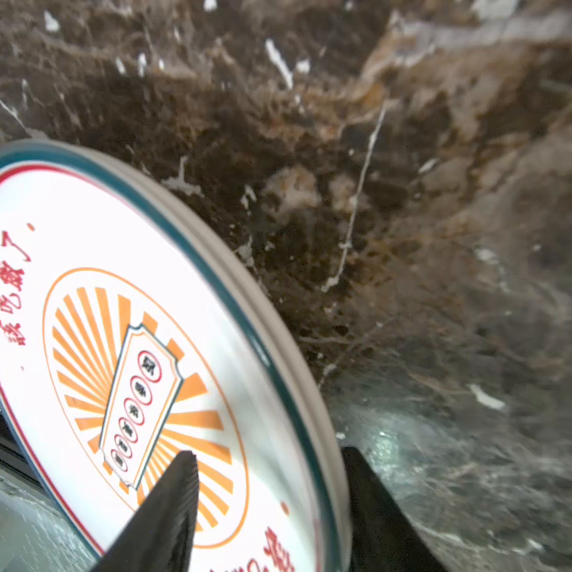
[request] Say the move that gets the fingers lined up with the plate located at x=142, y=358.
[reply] left 4.3 centimeters, up 1.5 centimeters
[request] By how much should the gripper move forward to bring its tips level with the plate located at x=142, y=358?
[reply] 2.8 centimeters
